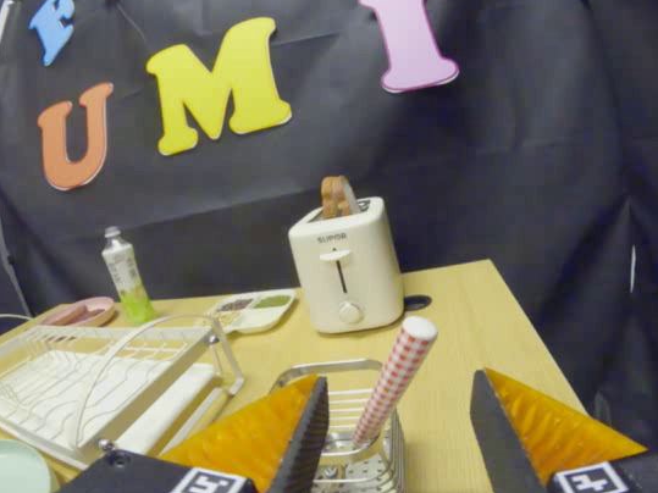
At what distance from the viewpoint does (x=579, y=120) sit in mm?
639

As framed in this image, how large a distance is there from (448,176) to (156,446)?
0.701 m

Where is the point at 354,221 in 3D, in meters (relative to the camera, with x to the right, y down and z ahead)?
(0.031, -0.035, 0.479)

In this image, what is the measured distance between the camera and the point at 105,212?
0.875m

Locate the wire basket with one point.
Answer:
[353, 459]

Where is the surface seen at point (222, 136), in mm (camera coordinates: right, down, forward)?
(-236, -265, 796)

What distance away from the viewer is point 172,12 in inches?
30.42

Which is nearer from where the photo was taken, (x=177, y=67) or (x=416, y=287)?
(x=416, y=287)

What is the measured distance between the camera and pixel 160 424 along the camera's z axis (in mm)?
310

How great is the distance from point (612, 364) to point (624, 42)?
0.852 m

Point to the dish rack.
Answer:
[84,380]

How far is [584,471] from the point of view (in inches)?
2.29

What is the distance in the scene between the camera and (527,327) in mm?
401

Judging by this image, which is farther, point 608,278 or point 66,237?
point 66,237

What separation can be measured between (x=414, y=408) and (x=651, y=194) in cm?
65.9

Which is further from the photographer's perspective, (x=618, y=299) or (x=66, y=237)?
(x=66, y=237)

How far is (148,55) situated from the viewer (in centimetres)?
79.8

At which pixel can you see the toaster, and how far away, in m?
[347,266], 0.473 m

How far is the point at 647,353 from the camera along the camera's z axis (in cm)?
63.2

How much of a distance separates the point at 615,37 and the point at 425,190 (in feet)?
1.816
